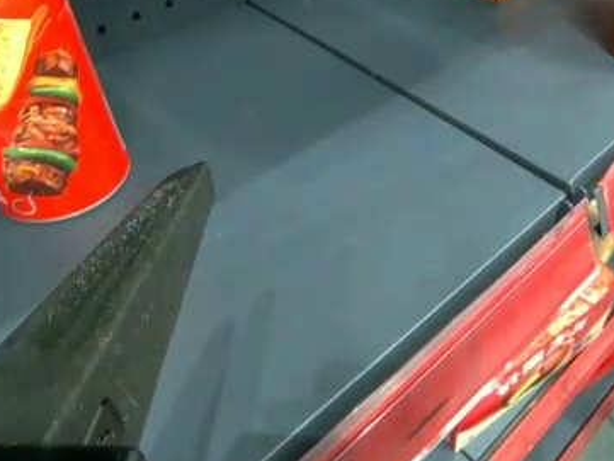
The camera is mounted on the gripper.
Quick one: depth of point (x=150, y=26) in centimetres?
38.4 centimetres
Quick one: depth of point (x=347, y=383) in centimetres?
20.5 centimetres
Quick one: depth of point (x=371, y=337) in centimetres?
21.6 centimetres
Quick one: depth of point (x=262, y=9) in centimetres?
37.7 centimetres
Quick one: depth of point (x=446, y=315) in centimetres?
22.0 centimetres
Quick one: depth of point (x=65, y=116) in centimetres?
25.2 centimetres
